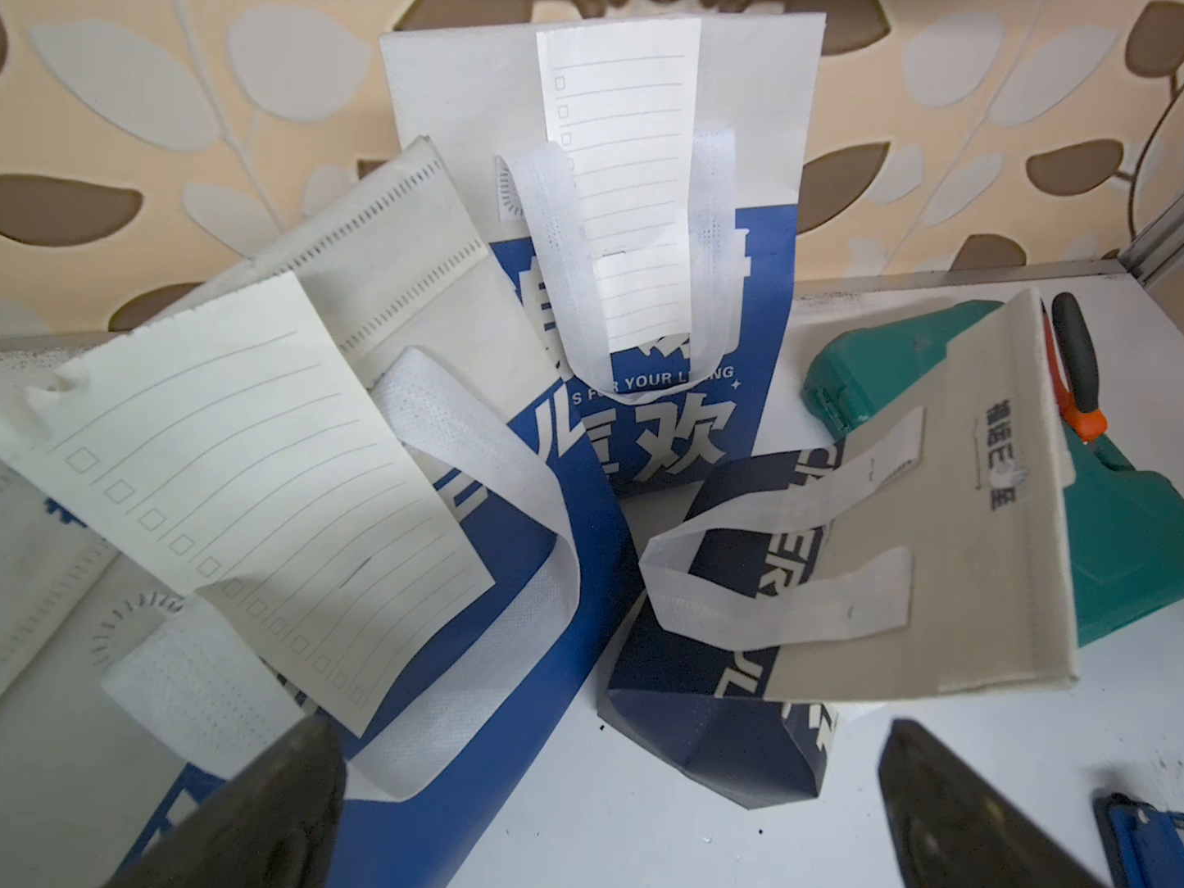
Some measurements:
If I'm looking through this camera, how far away is the lined receipt at (216,446)?
Options: 13 cm | 5 cm | 8 cm | 22 cm
13 cm
How far is the big blue bag at (468,81) from where the picture was taken?
Options: 36 cm | 21 cm
21 cm
What is the longest dimension of the lined receipt at (216,446)?
Options: 7 cm | 13 cm | 3 cm | 27 cm
13 cm
